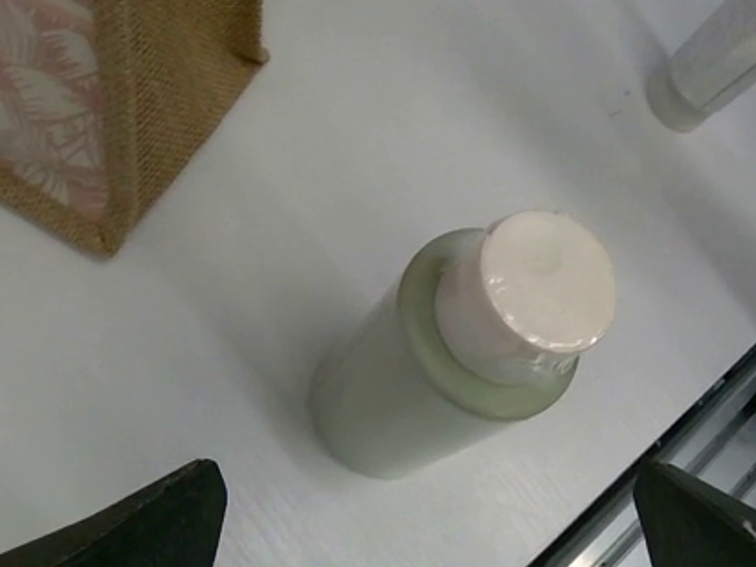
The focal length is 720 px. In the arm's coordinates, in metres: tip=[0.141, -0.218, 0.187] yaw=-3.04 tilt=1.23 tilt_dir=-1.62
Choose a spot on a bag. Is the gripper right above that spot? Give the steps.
Bag: at (59, 74)
Spot straight below the gripper: (265, 560)
Offset right in the image ≈ -0.102 m
Offset up in the image ≈ 0.155 m
Image right, in the arm's axes = (cos(yaw), sin(yaw)) = (cos(-3.04), sin(-3.04)) = (-0.995, -0.101)
Image up, in the arm's axes = (-sin(yaw), cos(yaw)) = (0.101, -0.995)
Move = offset right · image right + offset up · image up = -0.102 · (-0.995, -0.101) + 0.155 · (0.101, -0.995) = (0.117, -0.144) m
Target = tip + move = (0.141, -0.218) + (0.117, -0.144) = (0.258, -0.362) m
Length of the move = √(0.117² + (-0.144)²) = 0.186 m
Lined up (within 0.02 m)? 0.186 ≥ 0.02, so no
